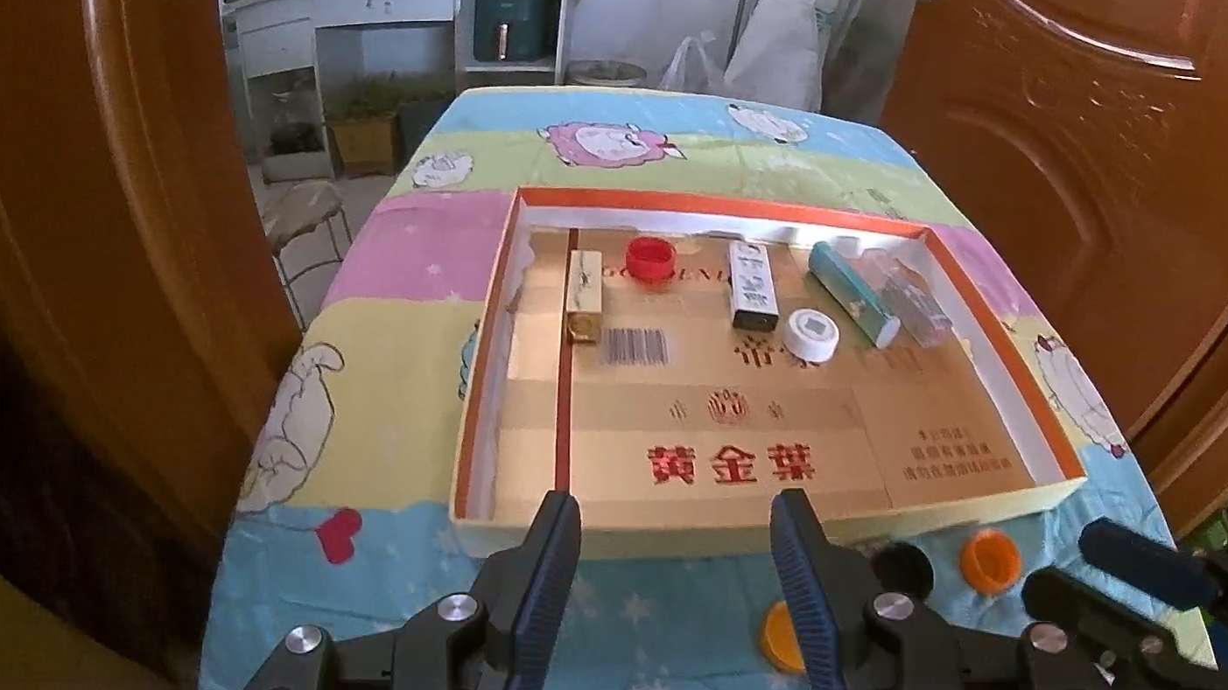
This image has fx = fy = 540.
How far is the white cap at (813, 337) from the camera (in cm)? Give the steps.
Actual span ≈ 3.2 cm
Opposite edges: (783, 322), (835, 348)
Span in pixels = √((835 − 783)² + (348 − 322)²) = 58 px
Distance from the camera = focal length × actual span ÷ span in pixels = 540 × 3.2 ÷ 58 = 29.8 cm
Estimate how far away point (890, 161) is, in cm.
56.0
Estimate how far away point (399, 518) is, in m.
0.192
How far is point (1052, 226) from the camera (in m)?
0.615
